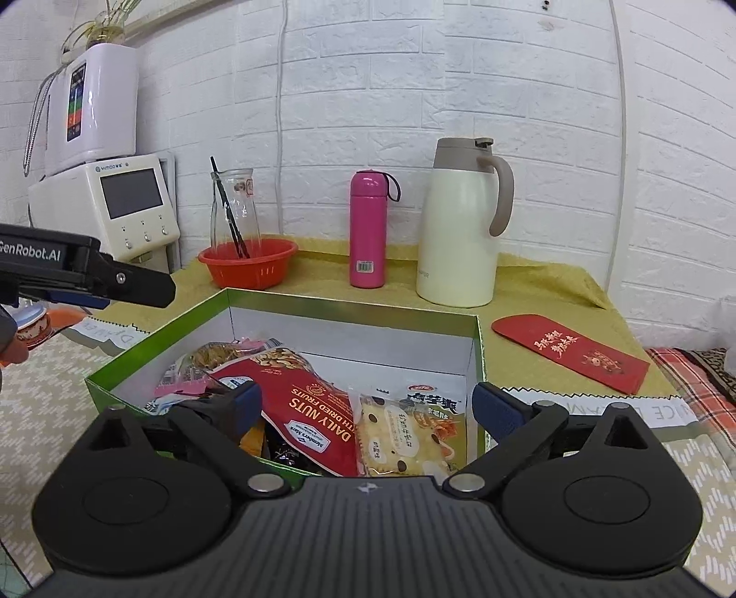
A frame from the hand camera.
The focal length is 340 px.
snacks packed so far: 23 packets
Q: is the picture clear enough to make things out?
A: yes, it's evenly lit and mostly sharp, though a bit grainy.
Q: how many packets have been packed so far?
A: 23 packets have been packed so far.
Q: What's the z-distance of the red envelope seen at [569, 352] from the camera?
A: 37.6 centimeters
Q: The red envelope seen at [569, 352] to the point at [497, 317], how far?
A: 13.1 centimeters
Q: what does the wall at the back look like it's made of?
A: white-painted brick
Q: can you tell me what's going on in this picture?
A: a gripper is reaching toward an open box of snack packets on a table, with a pink bottle, a cream jug, a red basket and a red envelope around it and a white wall behind.
